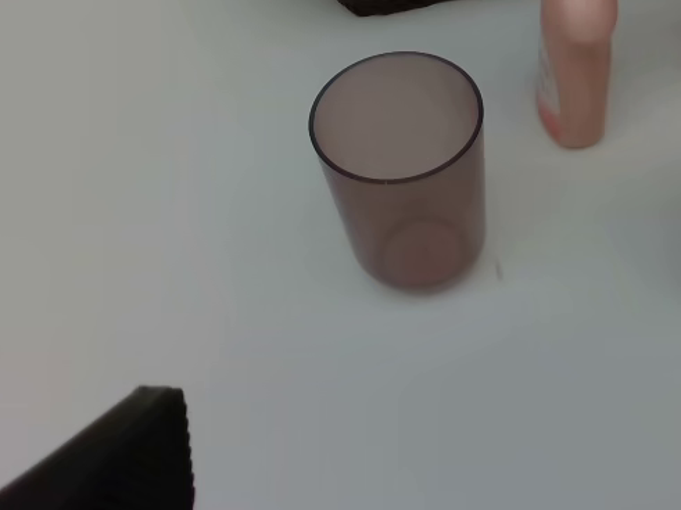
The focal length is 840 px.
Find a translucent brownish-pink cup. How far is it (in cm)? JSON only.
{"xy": [397, 118], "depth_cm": 38.1}
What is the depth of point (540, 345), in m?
0.393
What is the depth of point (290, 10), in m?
0.530
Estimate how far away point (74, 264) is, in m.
0.429
